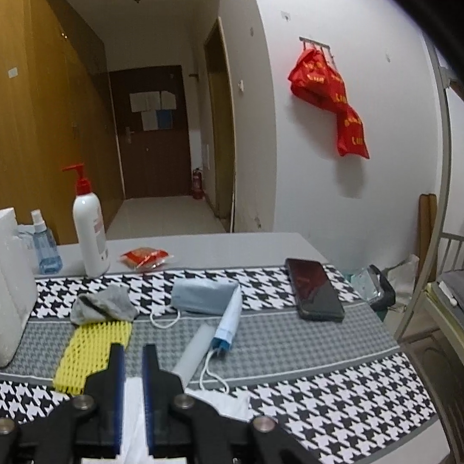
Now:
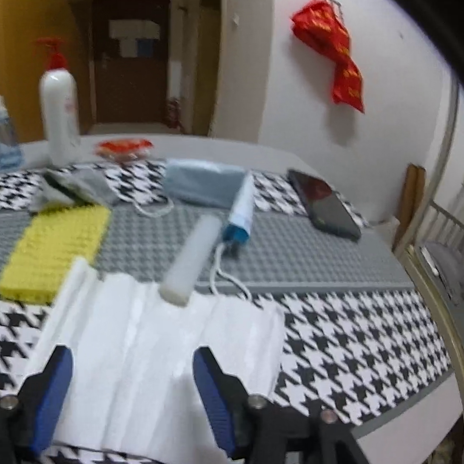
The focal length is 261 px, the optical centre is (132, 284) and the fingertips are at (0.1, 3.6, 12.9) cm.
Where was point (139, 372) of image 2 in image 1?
[144, 441]
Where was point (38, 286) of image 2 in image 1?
[82, 385]
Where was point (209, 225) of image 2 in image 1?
[205, 334]
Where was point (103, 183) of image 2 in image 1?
[126, 300]
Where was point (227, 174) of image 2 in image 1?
[221, 288]
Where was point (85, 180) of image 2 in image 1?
[112, 300]
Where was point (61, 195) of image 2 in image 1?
[95, 313]
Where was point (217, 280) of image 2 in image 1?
[206, 378]
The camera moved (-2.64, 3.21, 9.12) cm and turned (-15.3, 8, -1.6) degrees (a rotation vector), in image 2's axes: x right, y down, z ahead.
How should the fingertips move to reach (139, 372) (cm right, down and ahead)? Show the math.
In image 1: (144, 441)
Lens distortion: large, but it has little effect on this depth
Corrected for the turn = (144, 441) rotated by (15.3, -8, 1.6) degrees = (105, 358)
Shift in x = 105 − 139 = -34 px
Pixels from centre = 105 − 132 = -27 px
Depth = (focal length × move right − pixels from centre × move ahead) ÷ shift = (261 × (-2.64) − (-27) × 9.12) ÷ (-34) = (-689.04 − (-246.24)) ÷ (-34) = -442.8 ÷ (-34) = 13.0 cm
Right of the camera ≈ 0.4 cm
Down from the camera ≈ 4.6 cm
Offset = (right, down, depth) − fingertips = (0.4, 4.6, 13.0) − (0.1, 3.6, 12.9) = (0.3, 1.0, 0.1) cm
Is that point where the fingertips would close? yes
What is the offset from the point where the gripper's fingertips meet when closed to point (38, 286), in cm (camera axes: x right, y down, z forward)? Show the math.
In image 1: (82, 385)
Lens distortion: too large to triangulate
Depth ≈ 17.1 cm
Right of the camera ≈ -6.4 cm
Down from the camera ≈ 0.2 cm
Offset = (right, down, depth) − fingertips = (-6.4, 0.2, 17.1) − (0.1, 3.6, 12.9) = (-6.5, -3.4, 4.2) cm
Is that point where the fingertips would close? no
